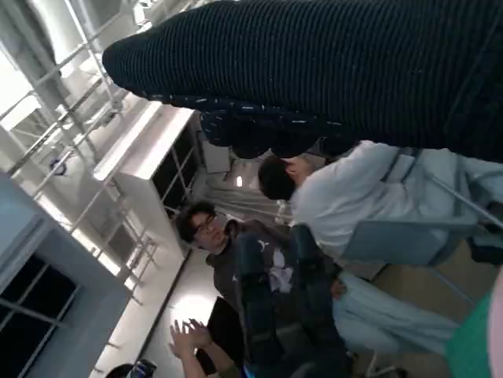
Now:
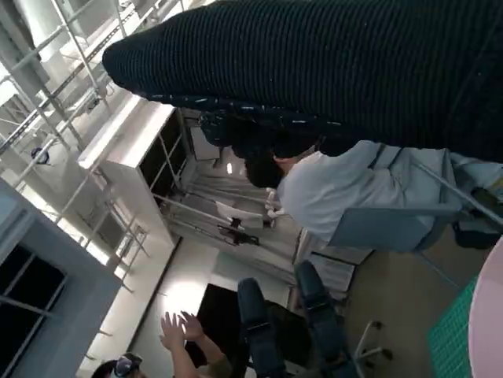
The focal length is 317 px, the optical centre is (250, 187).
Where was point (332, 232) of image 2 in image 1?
[344, 245]
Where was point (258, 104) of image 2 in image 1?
on the gripper
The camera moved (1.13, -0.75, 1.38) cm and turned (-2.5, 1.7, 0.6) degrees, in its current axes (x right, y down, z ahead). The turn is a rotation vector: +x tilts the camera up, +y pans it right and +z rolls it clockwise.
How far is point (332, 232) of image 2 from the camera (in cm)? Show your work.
In image 1: (344, 245)
Lens distortion: small
Without the rotation = (344, 245) rotated by (2.5, -1.7, -0.6) degrees = (334, 229)
Parallax in y = 229 - 232 = -3 px, too small to triangulate
Depth by eye ≈ 109.7 cm
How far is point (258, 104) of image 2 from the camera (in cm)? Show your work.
In image 1: it moves with the camera, so can't triangulate
Depth by eye ≈ 7.3 cm
